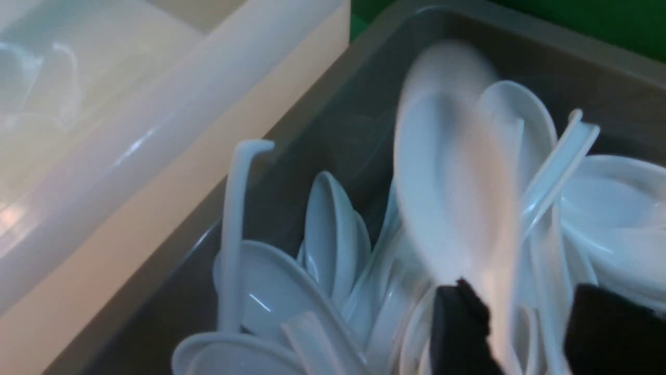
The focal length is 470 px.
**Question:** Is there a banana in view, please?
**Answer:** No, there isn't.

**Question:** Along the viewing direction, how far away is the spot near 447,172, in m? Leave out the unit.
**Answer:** 0.232

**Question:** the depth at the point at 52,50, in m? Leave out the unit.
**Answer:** 0.434

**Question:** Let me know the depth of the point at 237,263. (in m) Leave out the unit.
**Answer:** 0.203

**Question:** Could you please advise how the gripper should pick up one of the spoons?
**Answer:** Grip a single spoon by its handle and lift it slowly so that it doesn't snag on the others.

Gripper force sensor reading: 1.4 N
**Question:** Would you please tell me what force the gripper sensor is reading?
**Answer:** The gripper force sensor is reading 1.4 N.

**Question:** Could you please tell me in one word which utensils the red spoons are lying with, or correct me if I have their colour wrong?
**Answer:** White

